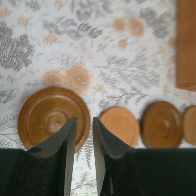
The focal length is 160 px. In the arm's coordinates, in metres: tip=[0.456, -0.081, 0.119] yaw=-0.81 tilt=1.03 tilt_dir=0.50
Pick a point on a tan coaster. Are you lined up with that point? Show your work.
Tan coaster: at (119, 124)
Going straight down, the gripper lands at: (58, 118)
Gap right in the image ≈ 0.108 m
Gap up in the image ≈ -0.011 m
Image right, in the arm's axes = (cos(yaw), sin(yaw)) = (cos(-0.81), sin(-0.81)) = (0.689, -0.724)
Image up, in the arm's axes = (-sin(yaw), cos(yaw)) = (0.724, 0.689)
Move = gap right * image right + gap up * image up = 0.108 * (0.689, -0.724) + (-0.011) * (0.724, 0.689) = (0.066, -0.086) m
Goal = tip + move = (0.456, -0.081) + (0.066, -0.086) = (0.522, -0.167) m
Distance to move = sqrt(0.066^2 + (-0.086)^2) = 0.108 m
Lined up (within 0.02 m)? 0.108 >= 0.02, so no
